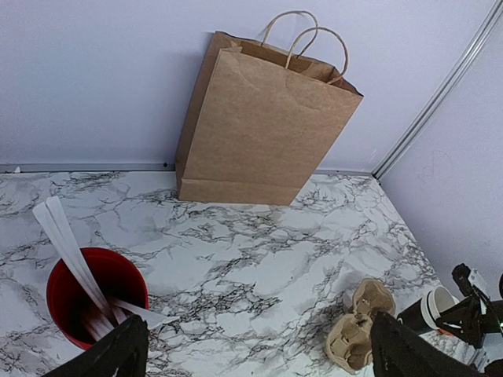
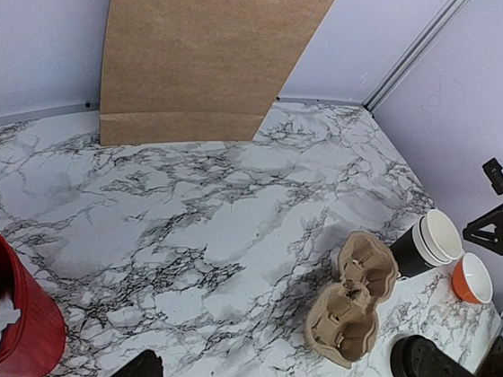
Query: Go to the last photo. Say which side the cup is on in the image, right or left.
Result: Right.
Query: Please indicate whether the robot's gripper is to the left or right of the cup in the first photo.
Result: Right.
